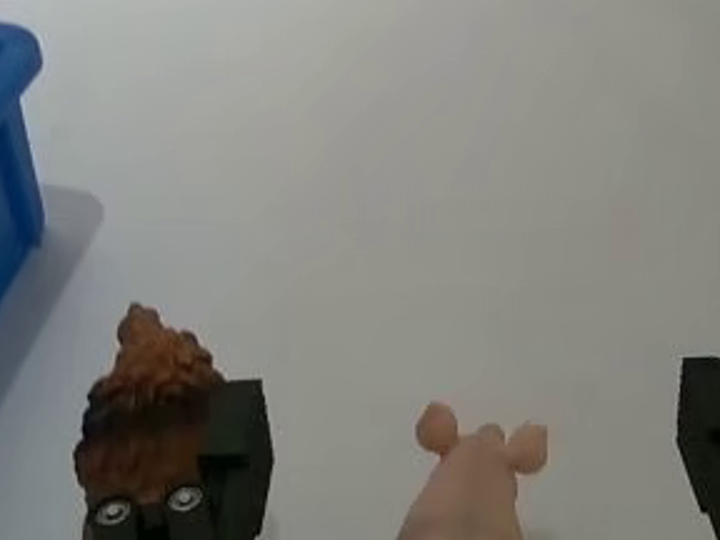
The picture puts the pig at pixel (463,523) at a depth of 21.6 cm.
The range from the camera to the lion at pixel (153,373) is 21.3 cm.
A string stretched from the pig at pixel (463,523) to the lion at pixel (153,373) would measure 7.2 cm.
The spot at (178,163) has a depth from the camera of 37.1 cm.
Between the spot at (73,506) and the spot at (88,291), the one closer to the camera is the spot at (73,506).
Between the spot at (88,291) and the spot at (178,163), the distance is 6.7 cm.
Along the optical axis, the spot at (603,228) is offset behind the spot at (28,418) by 5.6 cm.
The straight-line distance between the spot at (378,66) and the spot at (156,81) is 9.2 cm.
